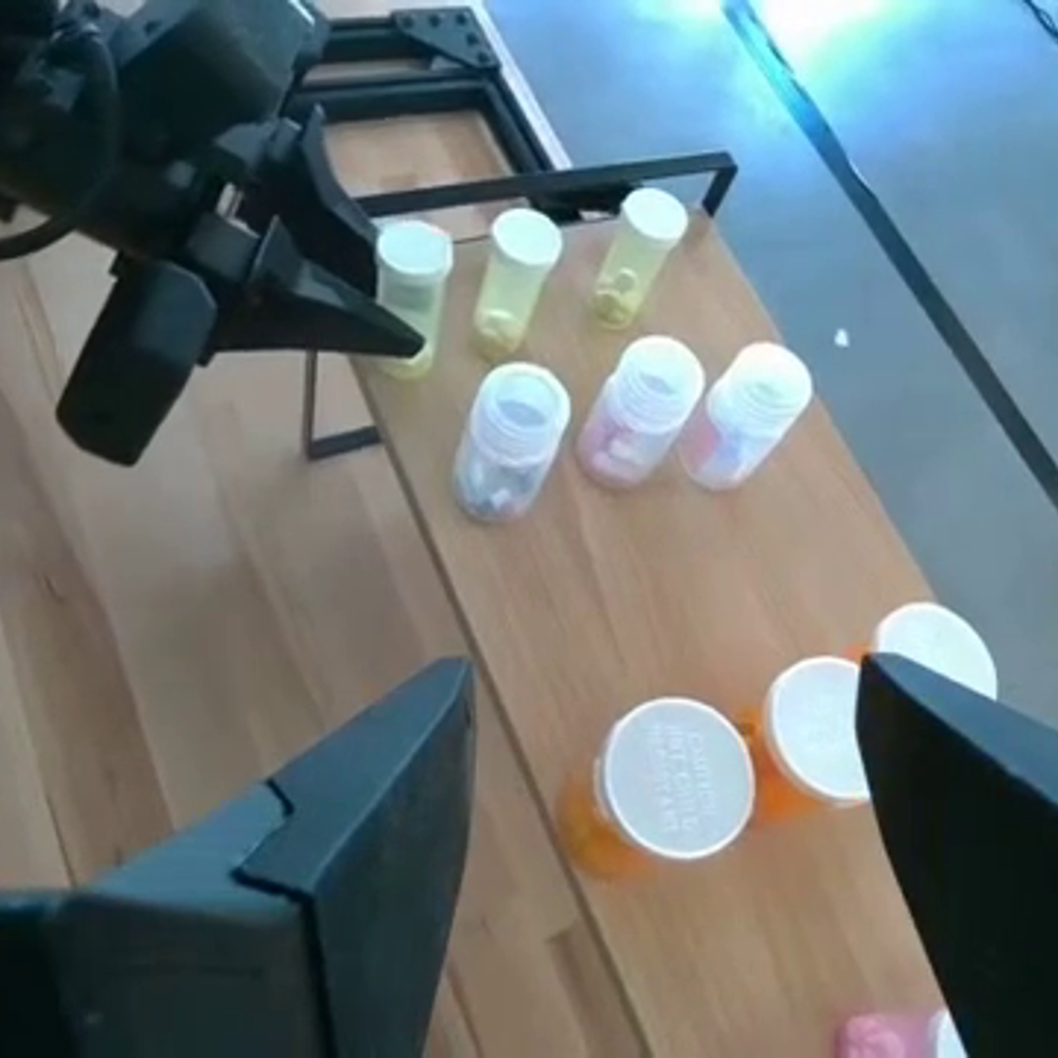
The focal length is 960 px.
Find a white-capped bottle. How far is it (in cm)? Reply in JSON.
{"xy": [653, 386], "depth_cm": 34.1}
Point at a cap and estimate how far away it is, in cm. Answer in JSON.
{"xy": [674, 762], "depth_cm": 27.0}
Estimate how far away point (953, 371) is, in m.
1.979
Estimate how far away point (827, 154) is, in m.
2.190
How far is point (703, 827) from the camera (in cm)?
26.5
